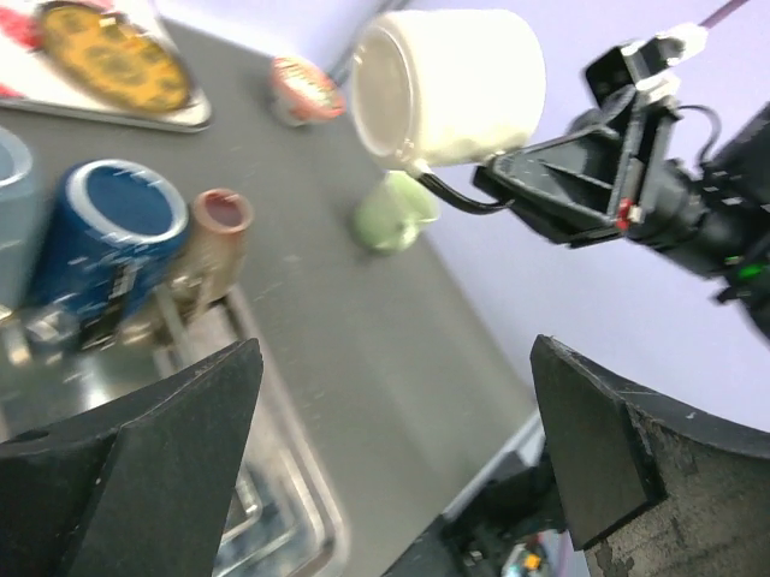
1. How far are the fingers' ends from the blue mug seen at (x=118, y=221)? I need it in m. Number only.
0.239
